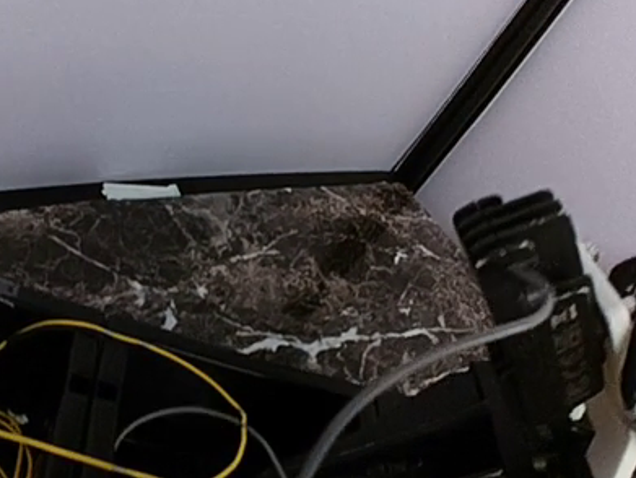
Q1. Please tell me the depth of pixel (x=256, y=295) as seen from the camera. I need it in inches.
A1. Approximately 14.4 inches.

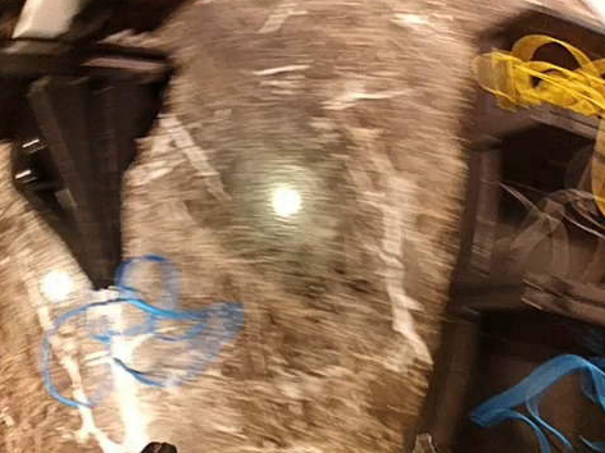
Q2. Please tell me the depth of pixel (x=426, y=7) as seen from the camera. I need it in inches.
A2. Approximately 15.8 inches.

